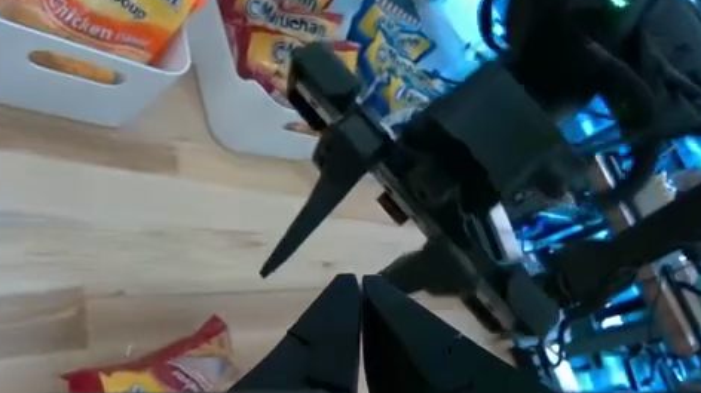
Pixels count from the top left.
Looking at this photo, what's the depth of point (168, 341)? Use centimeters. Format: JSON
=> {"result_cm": 32.4}
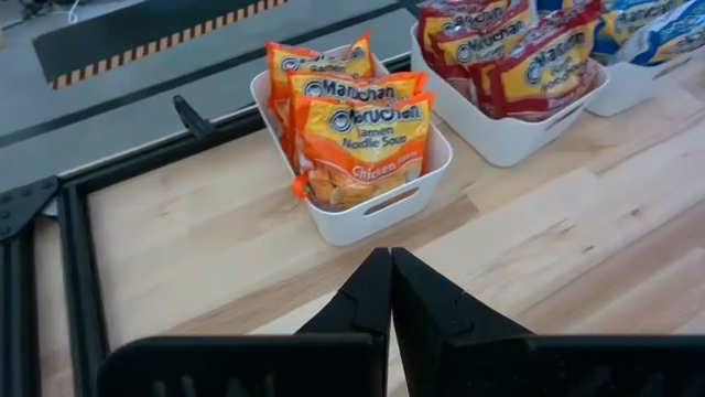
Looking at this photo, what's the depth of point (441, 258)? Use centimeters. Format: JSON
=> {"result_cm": 36.1}
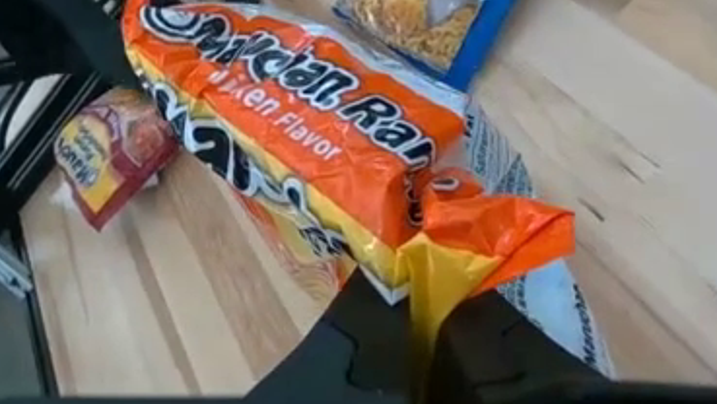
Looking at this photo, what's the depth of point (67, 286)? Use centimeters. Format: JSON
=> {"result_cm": 57.4}
